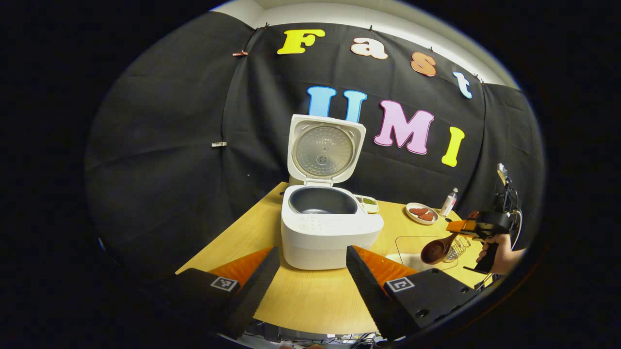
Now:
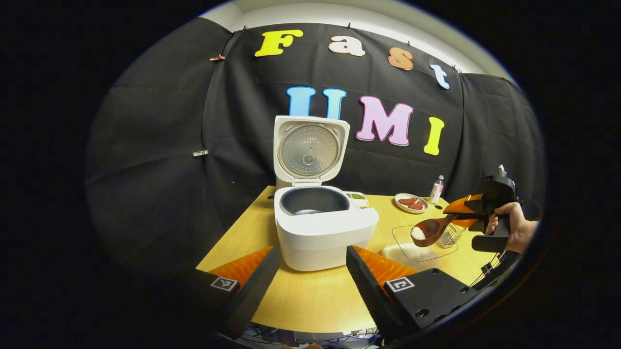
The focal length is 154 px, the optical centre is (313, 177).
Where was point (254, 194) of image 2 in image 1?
[267, 188]
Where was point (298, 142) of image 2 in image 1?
[313, 142]
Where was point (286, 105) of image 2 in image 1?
[306, 104]
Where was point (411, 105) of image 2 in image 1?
[431, 113]
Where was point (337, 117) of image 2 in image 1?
[357, 119]
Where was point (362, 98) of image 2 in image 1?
[382, 102]
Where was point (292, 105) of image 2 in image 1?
[312, 104]
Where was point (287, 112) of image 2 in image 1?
[306, 111]
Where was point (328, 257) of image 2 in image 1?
[330, 258]
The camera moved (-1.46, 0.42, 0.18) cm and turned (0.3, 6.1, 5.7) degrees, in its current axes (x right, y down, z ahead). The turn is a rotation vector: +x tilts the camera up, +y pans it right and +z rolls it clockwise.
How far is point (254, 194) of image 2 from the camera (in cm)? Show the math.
Match in image 1: (267, 188)
Lens distortion: small
Corrected for the turn = (267, 188) rotated by (-0.3, -6.1, -5.7) degrees = (250, 195)
Disparity in x = 250 − 254 = -4 px, too small to triangulate
Depth by eye ≈ 93.5 cm
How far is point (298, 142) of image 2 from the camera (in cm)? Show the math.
Match in image 1: (313, 142)
Lens distortion: small
Corrected for the turn = (313, 142) rotated by (-0.3, -6.1, -5.7) degrees = (293, 144)
Disparity in x = 293 − 298 = -5 px, too small to triangulate
Depth by eye ≈ 48.0 cm
